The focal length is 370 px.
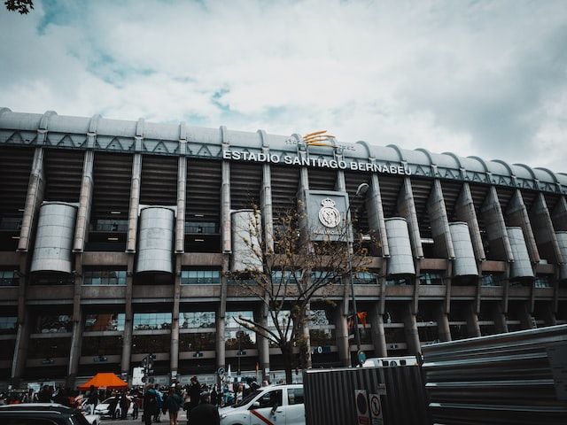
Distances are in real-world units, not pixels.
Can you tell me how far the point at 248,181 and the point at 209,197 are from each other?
542cm

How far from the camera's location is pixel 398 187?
51.3m

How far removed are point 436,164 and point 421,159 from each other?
7.66 feet

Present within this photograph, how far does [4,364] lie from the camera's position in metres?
36.2

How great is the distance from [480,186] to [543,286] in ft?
58.1

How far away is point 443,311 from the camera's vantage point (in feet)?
156

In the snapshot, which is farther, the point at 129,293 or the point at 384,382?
the point at 129,293

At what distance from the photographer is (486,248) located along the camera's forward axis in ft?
188

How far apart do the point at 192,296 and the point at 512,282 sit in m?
44.8

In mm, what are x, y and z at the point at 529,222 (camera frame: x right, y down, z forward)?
(36221, 1501, 54344)

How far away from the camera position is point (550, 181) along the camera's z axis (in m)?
60.0

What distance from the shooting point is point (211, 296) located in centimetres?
4053

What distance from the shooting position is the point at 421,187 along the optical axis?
171 ft

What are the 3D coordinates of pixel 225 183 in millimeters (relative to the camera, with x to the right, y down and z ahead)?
(-6819, -3383, 43344)

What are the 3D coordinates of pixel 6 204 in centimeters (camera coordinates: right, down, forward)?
(-3185, -87, 4244)

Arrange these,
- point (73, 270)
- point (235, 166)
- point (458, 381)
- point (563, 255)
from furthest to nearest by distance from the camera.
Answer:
1. point (563, 255)
2. point (235, 166)
3. point (73, 270)
4. point (458, 381)

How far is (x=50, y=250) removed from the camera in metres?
36.3

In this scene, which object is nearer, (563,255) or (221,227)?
(221,227)

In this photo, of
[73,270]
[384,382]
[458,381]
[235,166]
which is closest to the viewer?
[458,381]

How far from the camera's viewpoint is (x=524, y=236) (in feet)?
177

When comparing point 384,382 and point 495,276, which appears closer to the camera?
point 384,382

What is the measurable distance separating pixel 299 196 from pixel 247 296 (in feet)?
44.7

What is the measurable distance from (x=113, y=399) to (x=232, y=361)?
2051cm
